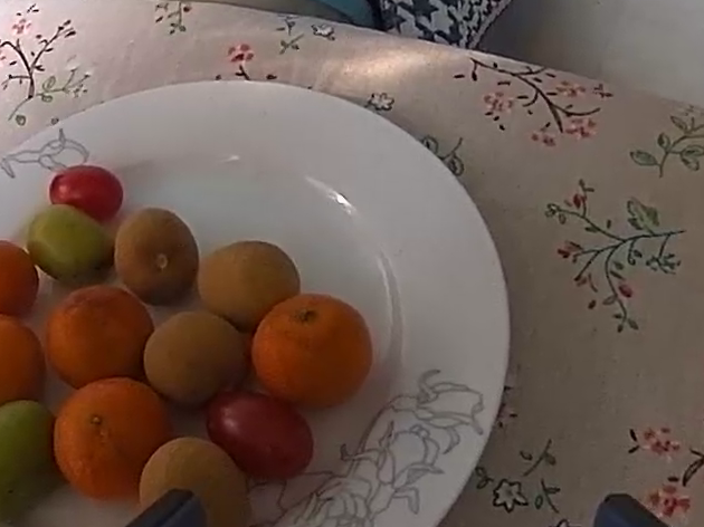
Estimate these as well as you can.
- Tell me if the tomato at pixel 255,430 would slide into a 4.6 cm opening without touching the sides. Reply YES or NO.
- YES
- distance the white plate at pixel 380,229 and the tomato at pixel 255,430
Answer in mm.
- A string stretched from the white plate at pixel 380,229 to the tomato at pixel 255,430 would measure 82 mm.
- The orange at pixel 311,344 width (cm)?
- The orange at pixel 311,344 has a width of 3.1 cm.
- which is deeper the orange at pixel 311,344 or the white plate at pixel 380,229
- Ranking the orange at pixel 311,344 and the white plate at pixel 380,229 by depth, the farther comes out as the white plate.
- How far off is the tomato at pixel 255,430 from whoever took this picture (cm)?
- Along the camera's viewing axis, the tomato at pixel 255,430 is 20.9 cm out.
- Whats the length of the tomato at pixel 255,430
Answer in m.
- The physical length of the tomato at pixel 255,430 comes to roughly 0.030 m.
